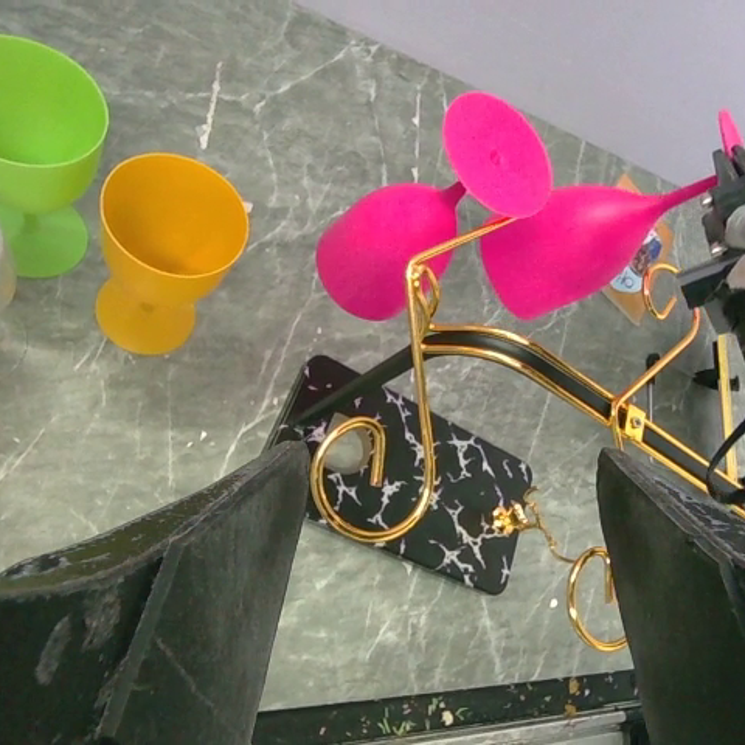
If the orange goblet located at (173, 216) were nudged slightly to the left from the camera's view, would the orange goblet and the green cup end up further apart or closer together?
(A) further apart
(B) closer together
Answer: B
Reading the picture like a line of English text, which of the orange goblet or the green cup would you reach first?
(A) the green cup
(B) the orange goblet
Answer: A
